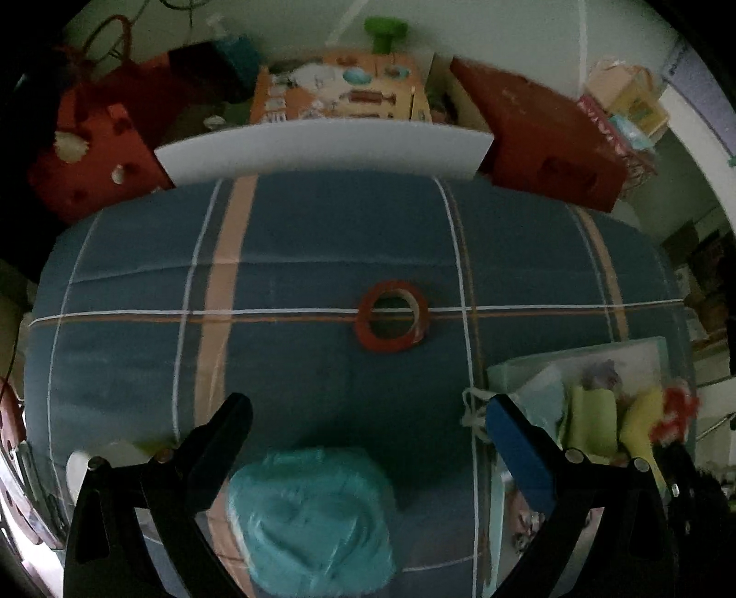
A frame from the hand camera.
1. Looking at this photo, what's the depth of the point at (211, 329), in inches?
8.0 inches.
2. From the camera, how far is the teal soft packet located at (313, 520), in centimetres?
9.8 centimetres.
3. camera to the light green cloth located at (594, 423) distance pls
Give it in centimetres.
16.9 centimetres.
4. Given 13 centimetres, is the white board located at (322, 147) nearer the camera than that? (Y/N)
N.
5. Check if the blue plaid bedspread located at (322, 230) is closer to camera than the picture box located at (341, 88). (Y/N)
Y.
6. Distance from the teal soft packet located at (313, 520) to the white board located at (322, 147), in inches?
12.6 inches.
